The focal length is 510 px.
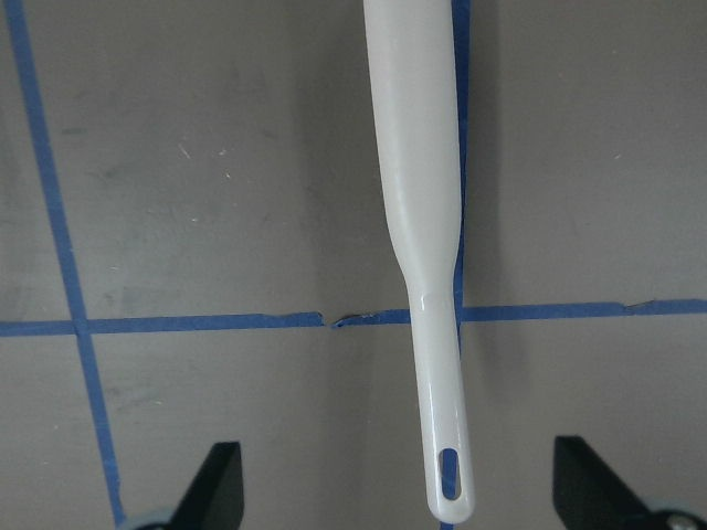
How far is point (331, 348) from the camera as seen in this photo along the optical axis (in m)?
0.332

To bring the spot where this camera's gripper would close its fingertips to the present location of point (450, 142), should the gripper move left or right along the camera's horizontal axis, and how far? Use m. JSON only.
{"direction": "right", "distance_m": 0.033}

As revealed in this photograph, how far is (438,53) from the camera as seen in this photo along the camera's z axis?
23.3 centimetres

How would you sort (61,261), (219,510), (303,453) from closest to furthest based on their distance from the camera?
(219,510) < (61,261) < (303,453)

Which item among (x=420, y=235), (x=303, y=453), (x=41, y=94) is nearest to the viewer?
(x=420, y=235)

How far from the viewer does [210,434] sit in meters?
0.351

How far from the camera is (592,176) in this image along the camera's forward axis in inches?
11.77

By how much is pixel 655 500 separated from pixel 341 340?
0.260 m

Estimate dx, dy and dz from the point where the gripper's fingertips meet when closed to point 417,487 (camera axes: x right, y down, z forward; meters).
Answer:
(0.032, 0.100, 0.206)

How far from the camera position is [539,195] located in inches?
11.91

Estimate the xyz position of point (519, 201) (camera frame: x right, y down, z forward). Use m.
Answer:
(0.097, -0.039, 0.303)

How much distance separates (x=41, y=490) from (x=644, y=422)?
0.426 m

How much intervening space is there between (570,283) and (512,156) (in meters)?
0.089

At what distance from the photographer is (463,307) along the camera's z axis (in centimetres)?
32.4

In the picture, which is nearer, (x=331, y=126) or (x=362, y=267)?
(x=331, y=126)

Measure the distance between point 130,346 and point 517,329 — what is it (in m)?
0.249

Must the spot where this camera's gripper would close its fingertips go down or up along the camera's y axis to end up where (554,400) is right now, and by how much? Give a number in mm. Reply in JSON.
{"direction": "down", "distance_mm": 32}

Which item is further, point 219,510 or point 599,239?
point 599,239

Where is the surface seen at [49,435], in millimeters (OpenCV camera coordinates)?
(-210, 116, 351)

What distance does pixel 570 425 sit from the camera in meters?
0.351

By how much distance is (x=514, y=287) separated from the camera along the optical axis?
32.0cm

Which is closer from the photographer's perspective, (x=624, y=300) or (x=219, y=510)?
(x=219, y=510)

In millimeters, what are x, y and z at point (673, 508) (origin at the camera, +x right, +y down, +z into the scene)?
(233, 177, 372)

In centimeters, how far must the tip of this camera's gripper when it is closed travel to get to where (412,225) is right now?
12.2

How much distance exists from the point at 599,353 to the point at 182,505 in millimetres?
297

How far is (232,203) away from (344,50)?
0.352ft

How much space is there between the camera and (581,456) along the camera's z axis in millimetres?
132
